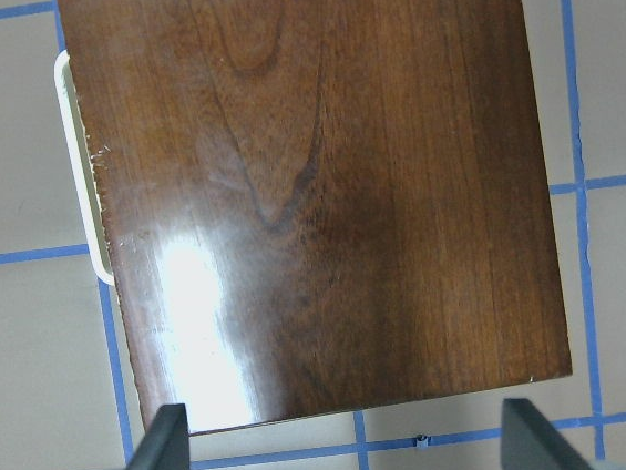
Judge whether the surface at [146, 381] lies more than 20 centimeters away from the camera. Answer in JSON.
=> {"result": true}
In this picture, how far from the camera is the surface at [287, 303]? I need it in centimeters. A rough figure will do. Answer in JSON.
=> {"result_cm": 31}
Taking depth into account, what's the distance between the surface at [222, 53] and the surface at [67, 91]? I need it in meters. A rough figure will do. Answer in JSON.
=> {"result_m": 0.13}
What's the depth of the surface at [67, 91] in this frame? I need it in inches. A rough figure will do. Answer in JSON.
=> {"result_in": 14}
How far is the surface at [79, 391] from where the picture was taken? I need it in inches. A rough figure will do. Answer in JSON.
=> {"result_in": 21}
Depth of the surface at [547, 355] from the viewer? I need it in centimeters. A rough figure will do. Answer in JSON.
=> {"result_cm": 31}
